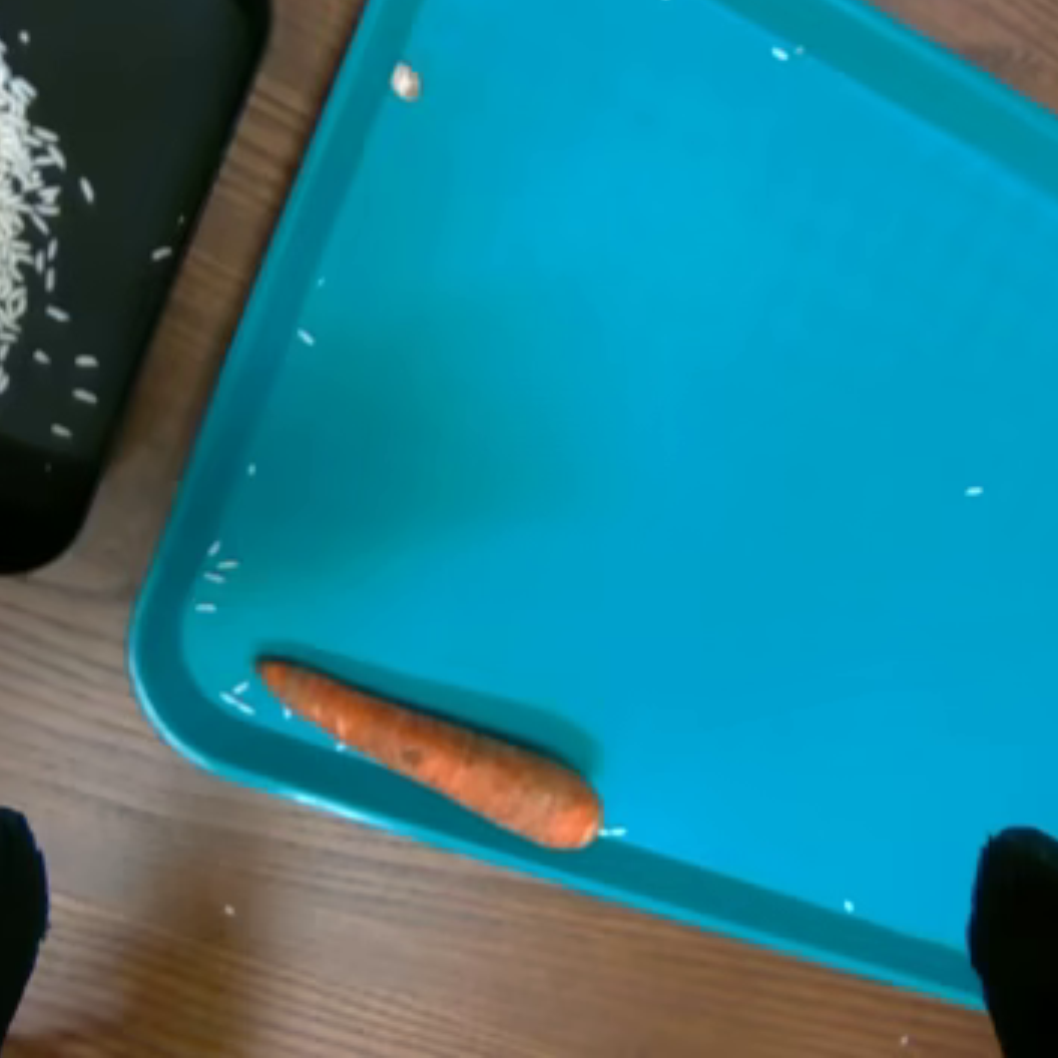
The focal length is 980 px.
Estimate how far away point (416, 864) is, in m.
0.362
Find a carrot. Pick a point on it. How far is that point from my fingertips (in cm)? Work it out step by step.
Where the fingertips would meet: at (500, 865), depth ~ 9.5 cm
Carrot: at (497, 776), depth ~ 32.7 cm
Ahead = object depth - fingertip depth = 32.7 - 9.5 = 23.2 cm
Right of the fingertips ~ -0.4 cm
Down from the fingertips ~ 5.2 cm
Total distance = sqrt(ahead**2 + right**2 + down**2) = sqrt(23.2**2 + (-0.4)**2 + 5.2**2) = 23.8 cm
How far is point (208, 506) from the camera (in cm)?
30.6
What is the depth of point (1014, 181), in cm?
32.1
